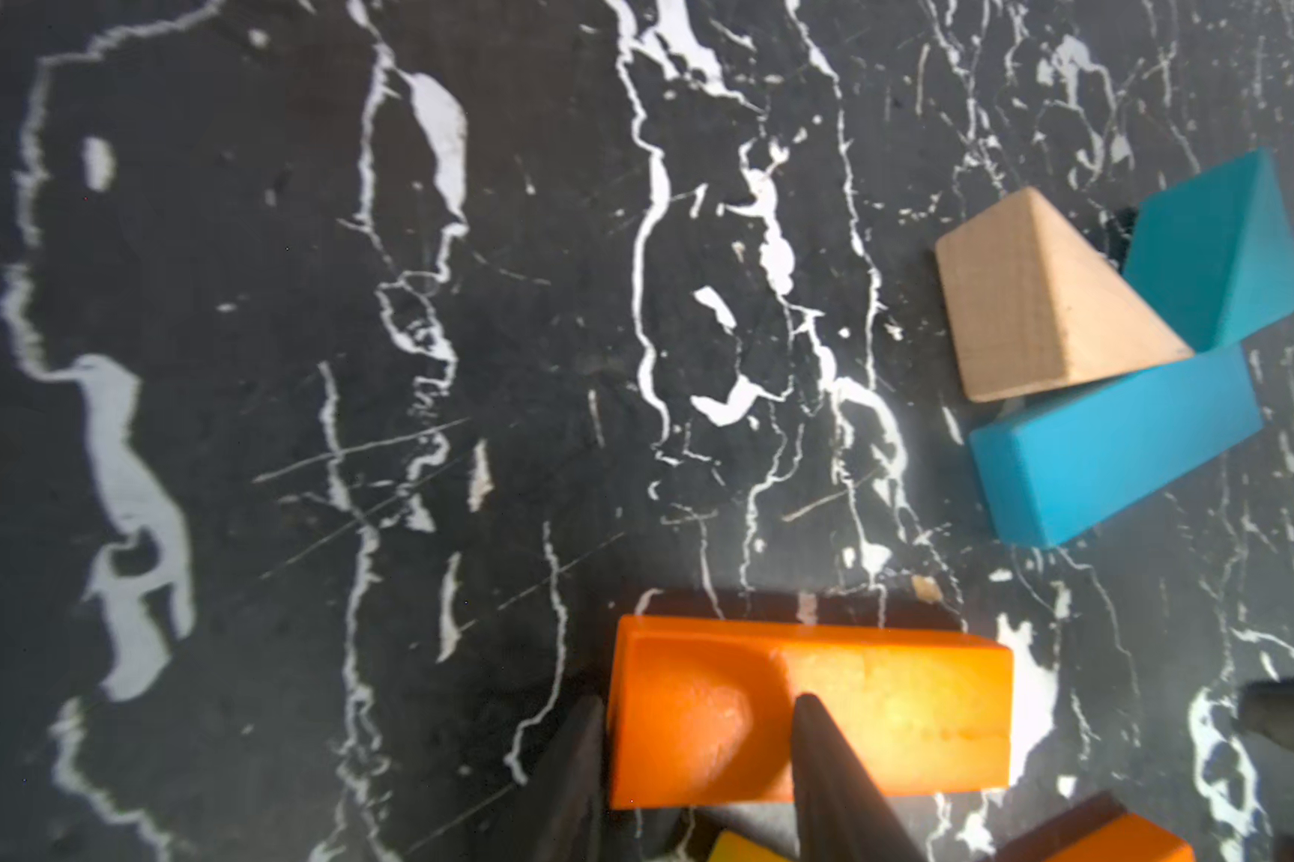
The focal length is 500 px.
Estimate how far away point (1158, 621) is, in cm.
14.9
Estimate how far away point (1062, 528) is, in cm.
12.1
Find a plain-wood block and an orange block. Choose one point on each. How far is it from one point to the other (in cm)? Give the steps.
Plain-wood block: at (1049, 320), depth ~ 10.8 cm
Orange block: at (709, 681), depth ~ 8.9 cm
Gap in the image plane ~ 9.8 cm
Depth gap = 10.8 - 8.9 = 1.9 cm
Total distance = sqrt(gap in the image plane**2 + depth gap**2) = sqrt(9.8**2 + 1.9**2) = 10.0 cm
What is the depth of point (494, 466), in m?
0.10
